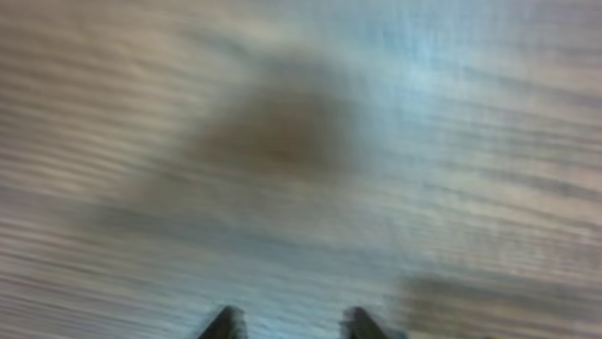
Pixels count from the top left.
Give the depth of the spot at (451,88) relative to the camera. Use cm. A rough figure will do. Just the number.

15

How much distance separates the camera from the spot at (40,98), in cm? A rough figure will do. Just the number.

16

distance camera the spot at (476,62)
Use cm. A rough figure will do. Just the number.

15

